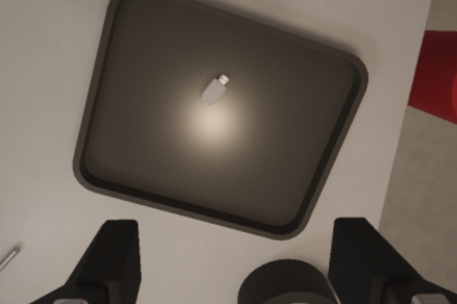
How much more must the gripper move forward for its fingers to be level with the tray @ column 223, row 144 in cm? Answer: About 22.2 cm.
Does pixel column 264, row 67 lie left or right of the jaws? Answer: Right.
Would you say the end effector should go up or down, in its camera view, to point directly at pixel column 264, row 67? Answer: Up.
Estimate the distance between the fingertips and the plug @ column 214, row 90. Use cm. Answer: About 21.6 cm.
In the direction the gripper is pointing, how far off is pixel column 264, row 67 in cm? Answer: About 22.3 cm.
